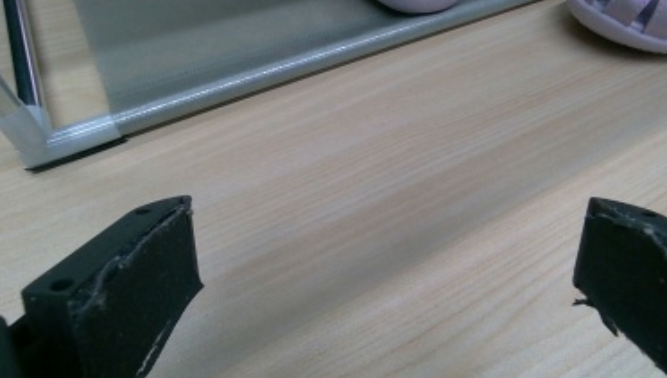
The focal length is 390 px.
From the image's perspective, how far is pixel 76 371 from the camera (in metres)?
0.059

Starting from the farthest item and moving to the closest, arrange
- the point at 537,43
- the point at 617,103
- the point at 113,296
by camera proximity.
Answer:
the point at 537,43
the point at 617,103
the point at 113,296

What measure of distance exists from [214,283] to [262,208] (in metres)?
0.034

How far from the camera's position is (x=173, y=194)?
0.512ft

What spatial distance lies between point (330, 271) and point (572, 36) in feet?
0.687

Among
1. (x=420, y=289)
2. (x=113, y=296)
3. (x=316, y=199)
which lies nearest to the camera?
(x=113, y=296)

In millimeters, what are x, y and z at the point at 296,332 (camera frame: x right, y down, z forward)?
(-12, 46, 126)

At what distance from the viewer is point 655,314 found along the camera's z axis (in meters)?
0.068

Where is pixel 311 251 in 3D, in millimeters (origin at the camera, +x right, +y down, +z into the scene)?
(-8, 23, 143)

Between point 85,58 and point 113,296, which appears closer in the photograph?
point 113,296

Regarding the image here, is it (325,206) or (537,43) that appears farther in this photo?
(537,43)

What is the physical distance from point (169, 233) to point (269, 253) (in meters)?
0.064

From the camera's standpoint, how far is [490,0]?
23.3 cm

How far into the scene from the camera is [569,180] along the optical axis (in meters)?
0.164

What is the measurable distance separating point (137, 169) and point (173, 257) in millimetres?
97

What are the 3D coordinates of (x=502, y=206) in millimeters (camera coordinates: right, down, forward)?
(69, 7, 155)

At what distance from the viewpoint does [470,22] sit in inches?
9.15

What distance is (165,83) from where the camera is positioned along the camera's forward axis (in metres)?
0.189

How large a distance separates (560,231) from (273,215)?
0.112 meters

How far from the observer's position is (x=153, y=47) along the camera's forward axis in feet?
0.676

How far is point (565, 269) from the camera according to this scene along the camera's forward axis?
5.48 inches

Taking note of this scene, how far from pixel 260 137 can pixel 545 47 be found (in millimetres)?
173

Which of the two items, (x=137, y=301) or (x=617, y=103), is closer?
(x=137, y=301)
